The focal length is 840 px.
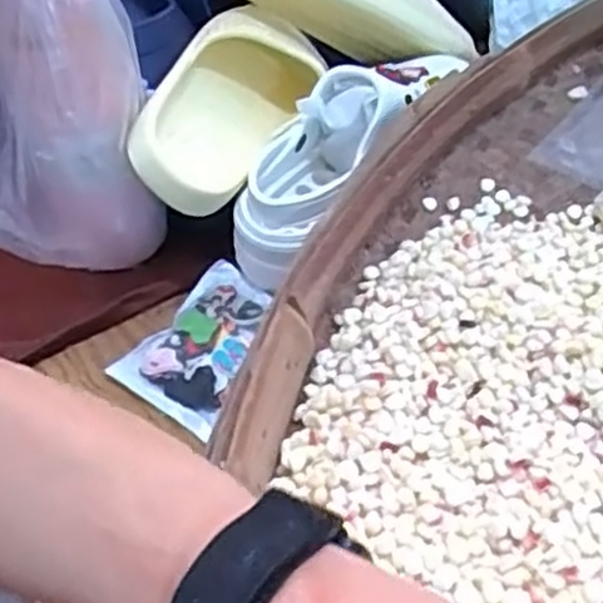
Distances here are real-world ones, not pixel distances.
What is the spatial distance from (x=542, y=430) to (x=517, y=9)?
0.401 metres

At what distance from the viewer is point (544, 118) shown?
2.058ft

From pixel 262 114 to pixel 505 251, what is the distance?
0.789 feet

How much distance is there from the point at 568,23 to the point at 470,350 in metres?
0.304

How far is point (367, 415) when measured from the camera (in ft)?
1.508

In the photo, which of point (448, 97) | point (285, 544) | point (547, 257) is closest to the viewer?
point (285, 544)

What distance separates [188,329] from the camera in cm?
55.5

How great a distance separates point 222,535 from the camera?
0.224m

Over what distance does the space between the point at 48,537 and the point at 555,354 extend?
316 millimetres

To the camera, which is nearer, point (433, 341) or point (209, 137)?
point (433, 341)

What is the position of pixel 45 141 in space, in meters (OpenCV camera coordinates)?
(-0.156, -0.098, 0.507)

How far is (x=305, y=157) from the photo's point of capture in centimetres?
61.2

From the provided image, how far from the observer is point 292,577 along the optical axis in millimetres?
218

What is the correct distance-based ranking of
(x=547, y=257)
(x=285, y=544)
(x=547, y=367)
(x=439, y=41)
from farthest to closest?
(x=439, y=41)
(x=547, y=257)
(x=547, y=367)
(x=285, y=544)

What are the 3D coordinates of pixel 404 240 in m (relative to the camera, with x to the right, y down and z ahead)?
(0.068, -0.041, 0.553)

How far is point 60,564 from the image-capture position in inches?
9.21

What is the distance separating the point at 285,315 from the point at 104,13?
208 millimetres

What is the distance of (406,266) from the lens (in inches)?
20.87

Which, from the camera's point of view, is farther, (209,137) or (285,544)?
(209,137)

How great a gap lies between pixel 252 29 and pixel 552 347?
1.036ft

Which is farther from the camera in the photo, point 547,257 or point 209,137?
point 209,137

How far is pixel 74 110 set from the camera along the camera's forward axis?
49.3 centimetres

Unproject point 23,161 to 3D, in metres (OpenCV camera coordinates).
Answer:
(-0.172, -0.087, 0.517)
